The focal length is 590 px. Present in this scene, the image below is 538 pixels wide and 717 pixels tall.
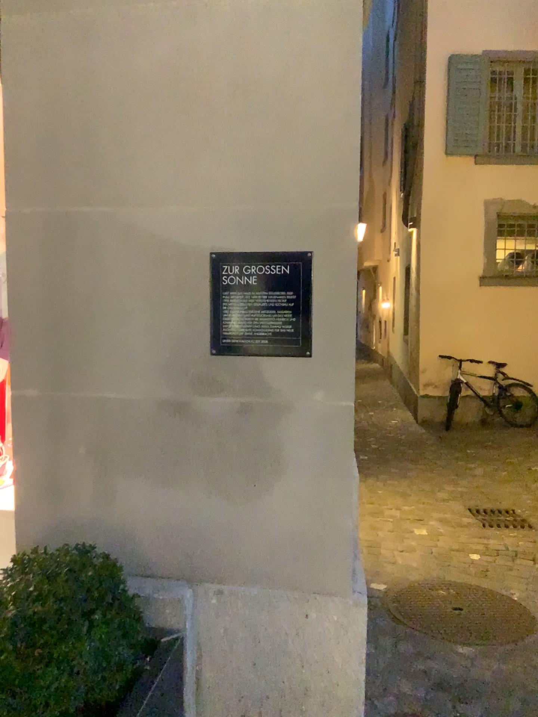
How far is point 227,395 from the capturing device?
1.64 m

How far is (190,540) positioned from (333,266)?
87cm

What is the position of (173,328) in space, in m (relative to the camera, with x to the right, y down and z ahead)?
(-0.26, -0.06, 1.65)

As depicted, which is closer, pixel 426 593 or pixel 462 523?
pixel 426 593

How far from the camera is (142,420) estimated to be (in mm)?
1686

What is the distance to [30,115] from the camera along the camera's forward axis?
1.68 meters

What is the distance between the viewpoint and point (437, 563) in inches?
136

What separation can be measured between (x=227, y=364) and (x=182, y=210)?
437 mm

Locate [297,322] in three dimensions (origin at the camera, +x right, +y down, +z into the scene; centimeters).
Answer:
(8, -8, 158)

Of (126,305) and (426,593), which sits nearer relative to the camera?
(126,305)

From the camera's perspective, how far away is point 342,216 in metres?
1.57

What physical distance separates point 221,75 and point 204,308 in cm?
61

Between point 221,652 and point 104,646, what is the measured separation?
0.46 metres

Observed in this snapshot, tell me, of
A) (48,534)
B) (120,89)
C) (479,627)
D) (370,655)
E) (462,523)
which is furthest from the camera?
(462,523)

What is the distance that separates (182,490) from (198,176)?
87 cm

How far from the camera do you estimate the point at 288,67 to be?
1.53m

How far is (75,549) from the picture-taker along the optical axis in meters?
1.52

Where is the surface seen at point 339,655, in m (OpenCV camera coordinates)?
(0.20, 0.84, 1.64)

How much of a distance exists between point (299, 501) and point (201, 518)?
29 cm

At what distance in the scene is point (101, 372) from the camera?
1696 millimetres

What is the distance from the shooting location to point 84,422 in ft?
5.64

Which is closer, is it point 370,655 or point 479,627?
point 370,655

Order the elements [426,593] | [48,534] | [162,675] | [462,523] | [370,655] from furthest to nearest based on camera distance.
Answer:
[462,523], [426,593], [370,655], [48,534], [162,675]
